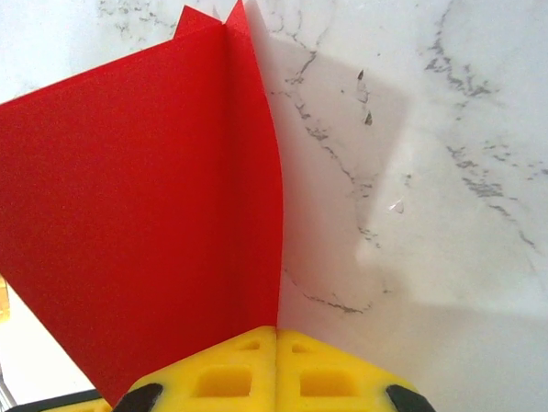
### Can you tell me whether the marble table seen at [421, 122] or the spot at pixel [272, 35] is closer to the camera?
the marble table seen at [421, 122]

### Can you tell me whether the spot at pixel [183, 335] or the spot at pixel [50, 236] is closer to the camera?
the spot at pixel [50, 236]

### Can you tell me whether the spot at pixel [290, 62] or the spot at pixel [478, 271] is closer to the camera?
the spot at pixel [478, 271]

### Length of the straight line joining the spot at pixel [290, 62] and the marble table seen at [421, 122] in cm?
3.9cm

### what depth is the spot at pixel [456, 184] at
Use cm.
7.3cm

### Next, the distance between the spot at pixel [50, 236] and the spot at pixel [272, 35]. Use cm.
7.4cm

